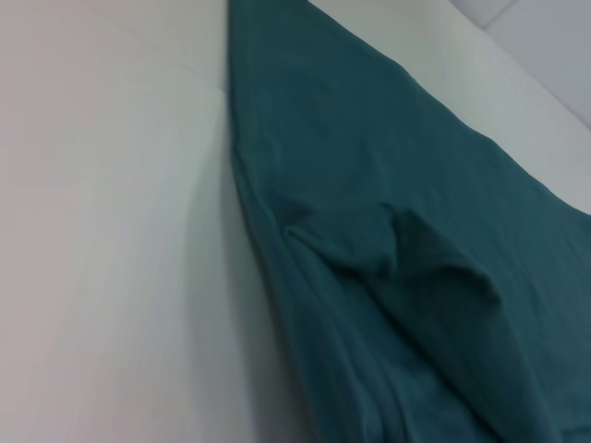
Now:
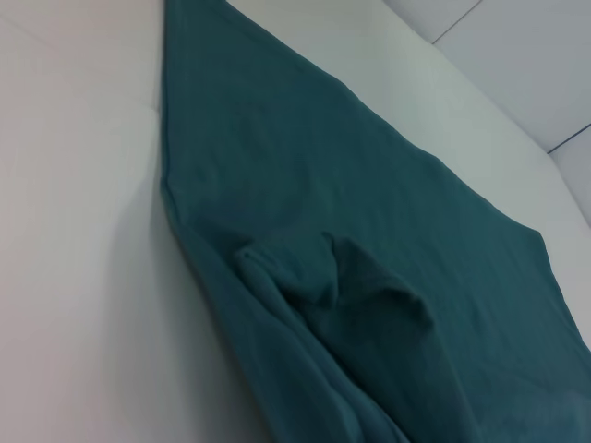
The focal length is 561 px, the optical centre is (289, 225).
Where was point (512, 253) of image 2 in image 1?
[570, 239]
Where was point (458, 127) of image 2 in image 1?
[513, 113]
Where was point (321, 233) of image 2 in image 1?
[381, 208]
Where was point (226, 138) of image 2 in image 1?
[289, 113]
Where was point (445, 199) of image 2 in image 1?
[502, 183]
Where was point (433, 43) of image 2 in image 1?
[483, 28]
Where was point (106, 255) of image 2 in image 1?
[183, 215]
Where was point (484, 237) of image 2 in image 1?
[542, 222]
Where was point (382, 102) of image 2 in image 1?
[437, 85]
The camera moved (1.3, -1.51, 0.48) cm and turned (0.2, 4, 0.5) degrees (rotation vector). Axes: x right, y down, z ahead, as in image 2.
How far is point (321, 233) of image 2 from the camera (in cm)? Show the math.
In image 1: (381, 208)
Lens distortion: small
Corrected for the turn = (381, 208) rotated by (-0.2, -4, -0.5) degrees = (341, 209)
Shift in y = 209 - 233 = -24 px
Pixels from centre = 209 - 225 = -16 px
Depth = (focal length * move down - pixels from centre * move ahead) / shift = (561 * (-1.51) - (-16) * 0.48) / (-24) = (-847.11 - (-7.68)) / (-24) = -839.43 / (-24) = 35.0 cm
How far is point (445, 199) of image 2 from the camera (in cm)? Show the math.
In image 1: (502, 183)
Lens distortion: small
Corrected for the turn = (502, 183) rotated by (-0.2, -4, -0.5) degrees = (458, 184)
Shift in y = 184 - 199 = -15 px
Pixels from centre = 184 - 225 = -41 px
Depth = (focal length * move down - pixels from centre * move ahead) / shift = (561 * (-1.51) - (-41) * 0.48) / (-15) = (-847.11 - (-19.68)) / (-15) = -827.43 / (-15) = 55.2 cm
